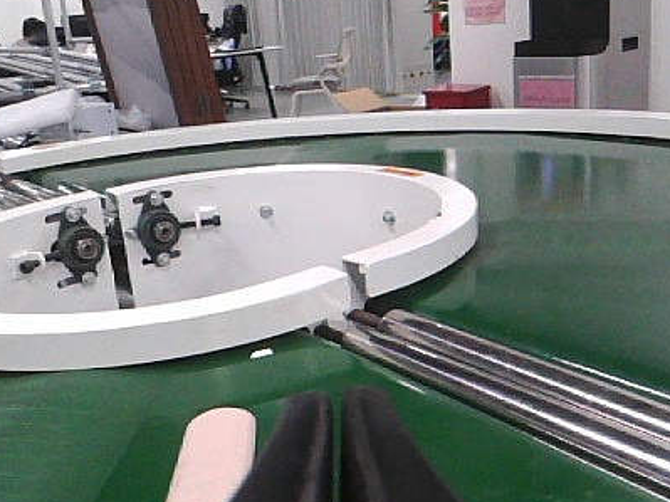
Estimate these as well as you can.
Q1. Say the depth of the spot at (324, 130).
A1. 1749 mm

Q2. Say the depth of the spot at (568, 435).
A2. 498 mm

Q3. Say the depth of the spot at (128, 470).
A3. 502 mm

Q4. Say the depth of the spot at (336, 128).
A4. 1737 mm

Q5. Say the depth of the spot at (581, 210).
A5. 980 mm

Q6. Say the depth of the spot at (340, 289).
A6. 694 mm

